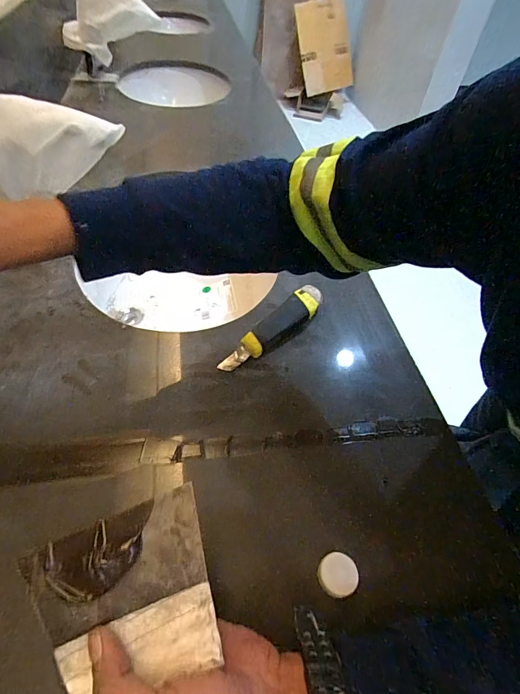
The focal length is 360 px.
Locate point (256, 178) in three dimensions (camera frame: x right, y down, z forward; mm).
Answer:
(-3, -150, 328)

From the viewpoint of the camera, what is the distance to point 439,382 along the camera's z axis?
1.54 m

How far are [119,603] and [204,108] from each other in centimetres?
112.8

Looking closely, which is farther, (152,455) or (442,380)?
(442,380)

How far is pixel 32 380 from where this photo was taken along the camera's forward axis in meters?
0.40

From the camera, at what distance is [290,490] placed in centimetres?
35.8

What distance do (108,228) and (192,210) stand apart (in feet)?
0.24

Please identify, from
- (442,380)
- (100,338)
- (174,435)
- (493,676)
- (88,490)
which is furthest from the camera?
(442,380)

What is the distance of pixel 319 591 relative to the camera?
297 millimetres

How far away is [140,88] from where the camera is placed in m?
1.21

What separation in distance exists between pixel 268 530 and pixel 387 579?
0.346ft

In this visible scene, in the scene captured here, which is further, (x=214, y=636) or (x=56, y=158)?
(x=56, y=158)

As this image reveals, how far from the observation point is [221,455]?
0.37 meters

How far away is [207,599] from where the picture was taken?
0.706 feet

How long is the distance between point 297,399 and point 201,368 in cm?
11.9

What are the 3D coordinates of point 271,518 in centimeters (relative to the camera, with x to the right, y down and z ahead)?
(1.1, 16.1, 33.9)

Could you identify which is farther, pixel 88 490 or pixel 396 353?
pixel 396 353

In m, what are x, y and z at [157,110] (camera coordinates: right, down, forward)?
(-0.271, -0.623, 0.967)

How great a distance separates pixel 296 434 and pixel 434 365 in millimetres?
1348

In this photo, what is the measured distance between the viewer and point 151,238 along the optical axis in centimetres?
33.1

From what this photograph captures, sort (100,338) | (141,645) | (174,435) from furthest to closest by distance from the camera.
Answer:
(100,338) > (174,435) > (141,645)

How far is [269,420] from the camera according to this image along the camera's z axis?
15.83 inches

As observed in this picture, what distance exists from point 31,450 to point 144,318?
0.42 m
